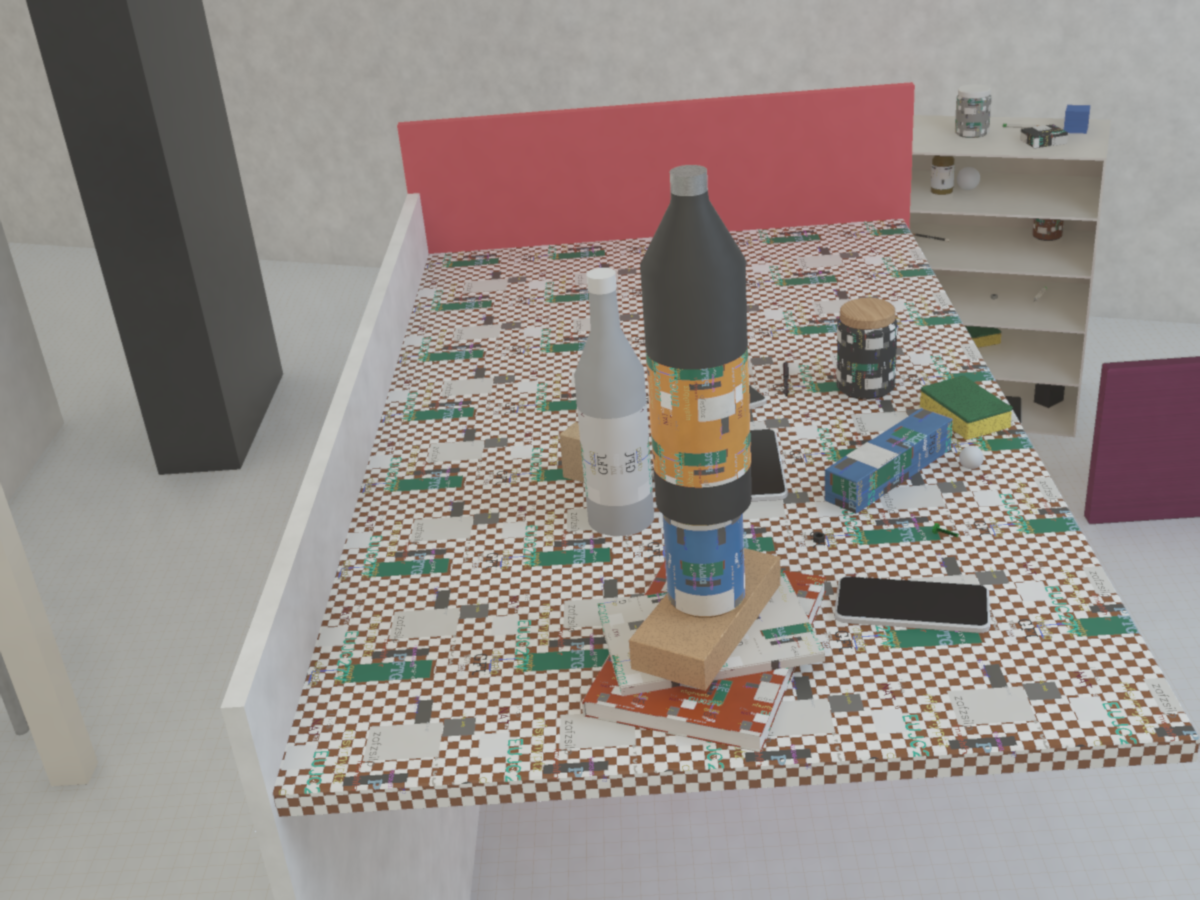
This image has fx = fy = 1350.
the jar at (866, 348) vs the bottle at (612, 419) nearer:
the bottle
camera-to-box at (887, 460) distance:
1.52 metres
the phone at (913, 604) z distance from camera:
1.35 metres
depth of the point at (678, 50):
4.08 metres
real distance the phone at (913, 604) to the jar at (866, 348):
0.45 metres
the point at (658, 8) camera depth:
4.04 metres
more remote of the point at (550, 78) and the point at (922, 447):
the point at (550, 78)
